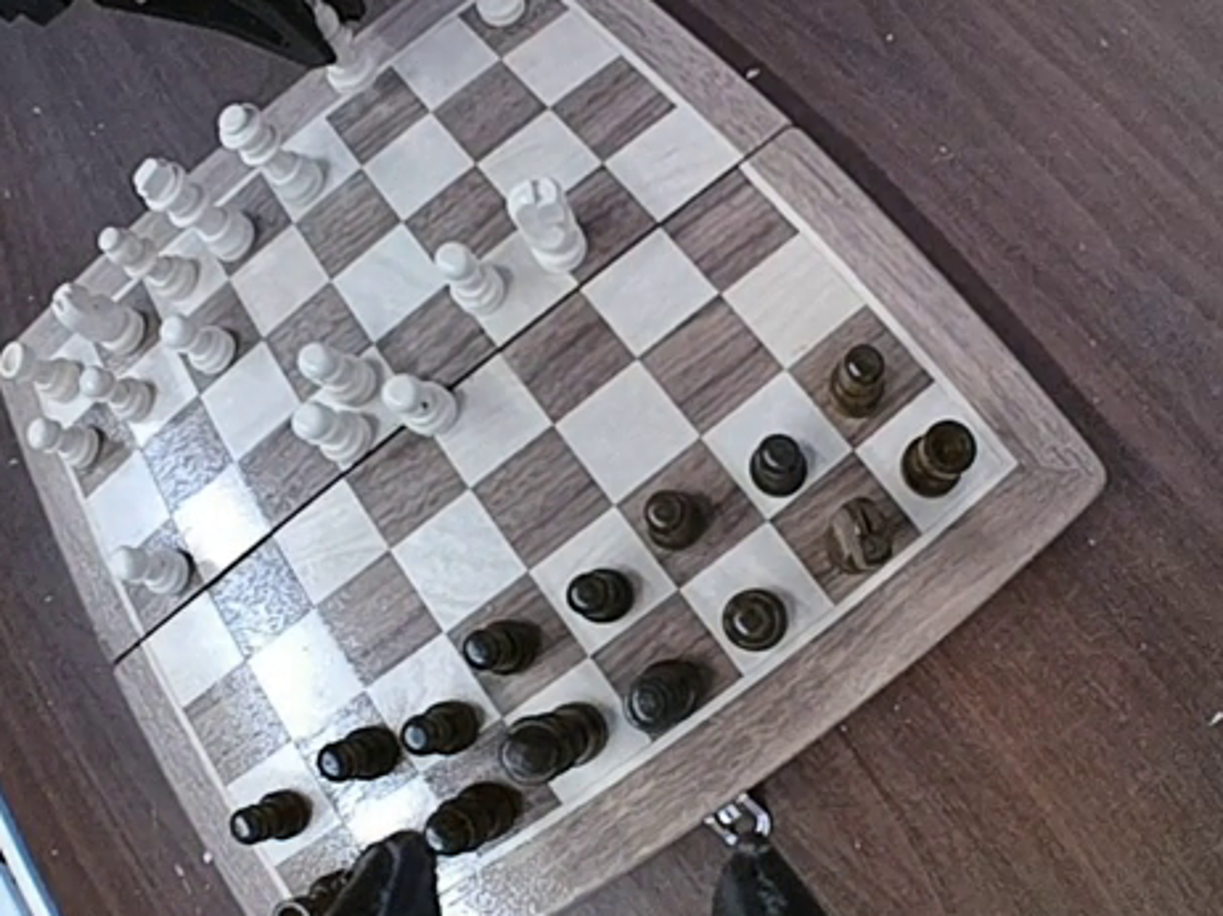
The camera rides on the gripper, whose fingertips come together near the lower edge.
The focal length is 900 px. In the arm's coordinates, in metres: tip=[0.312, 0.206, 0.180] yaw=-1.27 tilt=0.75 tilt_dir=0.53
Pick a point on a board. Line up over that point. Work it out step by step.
Board: pixel (631, 374)
Where the gripper would land: (687, 755)
Gap right in the image: about -0.011 m
Gap up in the image: about 0.107 m
Image right, in the arm's axes = (cos(yaw), sin(yaw)) = (cos(-1.27), sin(-1.27)) = (0.296, -0.955)
Image up, in the arm's axes = (-sin(yaw), cos(yaw)) = (0.955, 0.296)
Move = gap right * image right + gap up * image up = -0.011 * (0.296, -0.955) + 0.107 * (0.955, 0.296) = (0.099, 0.042) m
Target = tip + move = (0.312, 0.206) + (0.099, 0.042) = (0.411, 0.248) m
Length of the move = sqrt(0.099^2 + 0.042^2) = 0.108 m
Already lined up (within 0.02 m)? 0.108 >= 0.02, so no
